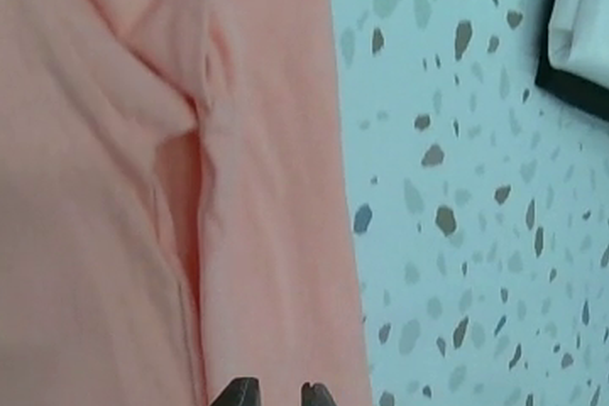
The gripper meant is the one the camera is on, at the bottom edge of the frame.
Counting only the direction the gripper points, the cloth @ column 54, row 202 is ahead of the jaw tips by 0.088m.
Relative to my fingers, the cloth @ column 54, row 202 is on my left.
